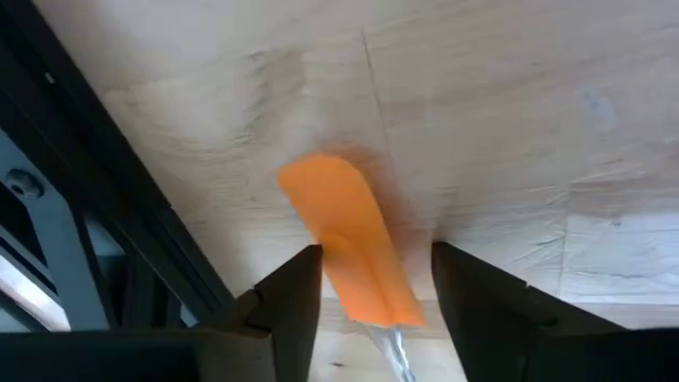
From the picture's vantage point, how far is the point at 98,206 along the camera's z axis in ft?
0.340

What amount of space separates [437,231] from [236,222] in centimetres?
6.9

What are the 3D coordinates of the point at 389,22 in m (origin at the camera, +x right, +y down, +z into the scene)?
(0.010, -0.035, 0.070)

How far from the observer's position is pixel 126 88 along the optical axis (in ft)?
0.316

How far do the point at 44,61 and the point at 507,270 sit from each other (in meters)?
0.142

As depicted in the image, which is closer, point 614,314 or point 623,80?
point 623,80

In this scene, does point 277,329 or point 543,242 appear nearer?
point 277,329

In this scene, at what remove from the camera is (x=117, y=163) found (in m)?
0.106

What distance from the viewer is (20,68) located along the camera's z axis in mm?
85

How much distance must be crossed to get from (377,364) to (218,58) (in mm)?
145

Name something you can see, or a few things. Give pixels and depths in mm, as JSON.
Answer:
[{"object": "orange-headed spatula", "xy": [345, 239], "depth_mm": 108}]

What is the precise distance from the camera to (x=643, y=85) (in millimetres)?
66

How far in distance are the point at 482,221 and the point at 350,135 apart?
4.4 centimetres

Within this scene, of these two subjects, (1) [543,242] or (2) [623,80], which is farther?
(1) [543,242]

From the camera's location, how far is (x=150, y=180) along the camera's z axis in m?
0.117

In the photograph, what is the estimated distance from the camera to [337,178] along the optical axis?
0.307 feet

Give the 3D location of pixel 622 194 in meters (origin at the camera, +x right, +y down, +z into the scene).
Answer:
(0.067, 0.000, 0.081)

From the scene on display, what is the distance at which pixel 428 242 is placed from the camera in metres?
0.105
